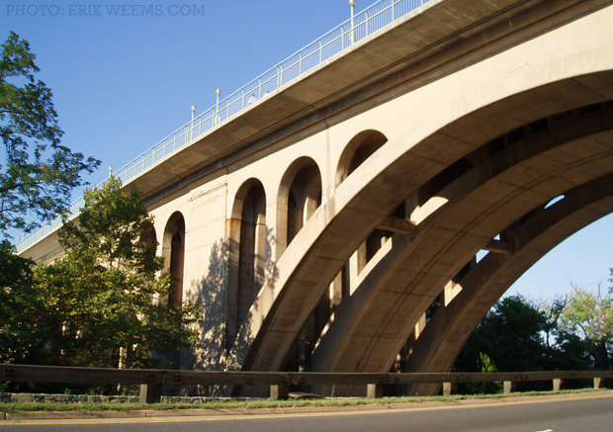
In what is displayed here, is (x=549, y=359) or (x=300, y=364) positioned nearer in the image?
(x=300, y=364)

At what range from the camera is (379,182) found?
2009 cm

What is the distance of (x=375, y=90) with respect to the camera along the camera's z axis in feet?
67.9

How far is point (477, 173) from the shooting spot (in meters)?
22.1

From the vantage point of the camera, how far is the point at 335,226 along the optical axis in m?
21.7

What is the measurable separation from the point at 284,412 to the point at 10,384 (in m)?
12.2

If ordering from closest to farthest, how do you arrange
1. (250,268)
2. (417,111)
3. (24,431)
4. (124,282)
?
(24,431) → (417,111) → (124,282) → (250,268)

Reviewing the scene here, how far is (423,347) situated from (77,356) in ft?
49.4

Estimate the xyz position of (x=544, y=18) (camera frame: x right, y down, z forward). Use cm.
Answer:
(599, -498, 1580)

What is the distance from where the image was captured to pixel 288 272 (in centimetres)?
2295

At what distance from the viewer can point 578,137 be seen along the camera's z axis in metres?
19.6

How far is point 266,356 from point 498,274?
34.5 feet

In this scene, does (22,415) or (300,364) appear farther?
(300,364)

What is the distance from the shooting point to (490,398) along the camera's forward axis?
15.2m

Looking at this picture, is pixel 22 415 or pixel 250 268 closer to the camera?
pixel 22 415

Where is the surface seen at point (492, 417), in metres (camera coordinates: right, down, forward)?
(3.27, 3.54, 11.02)

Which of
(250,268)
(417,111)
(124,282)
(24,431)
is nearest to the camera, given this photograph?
(24,431)

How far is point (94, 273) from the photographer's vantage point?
22531 millimetres

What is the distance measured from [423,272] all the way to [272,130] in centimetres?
839

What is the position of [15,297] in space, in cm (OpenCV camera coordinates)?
(-1028, 286, 2216)

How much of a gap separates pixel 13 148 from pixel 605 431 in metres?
21.0

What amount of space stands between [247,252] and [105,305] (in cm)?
789

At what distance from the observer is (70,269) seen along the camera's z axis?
22.4 meters
